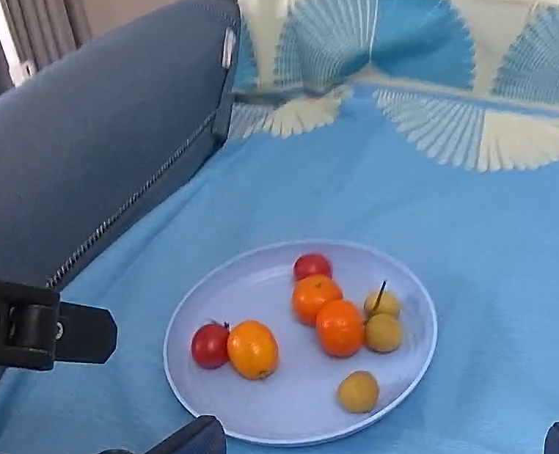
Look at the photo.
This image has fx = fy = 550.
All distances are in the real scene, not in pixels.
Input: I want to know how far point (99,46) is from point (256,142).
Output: 9.1 in.
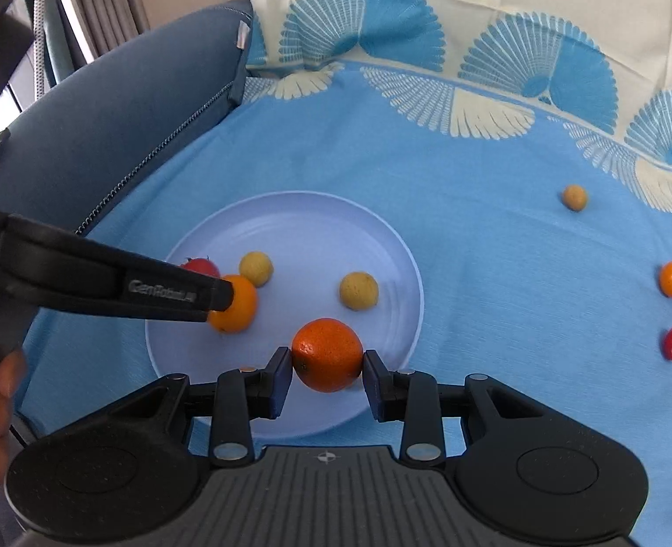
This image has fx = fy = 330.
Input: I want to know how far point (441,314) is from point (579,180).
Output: 10.3 in.
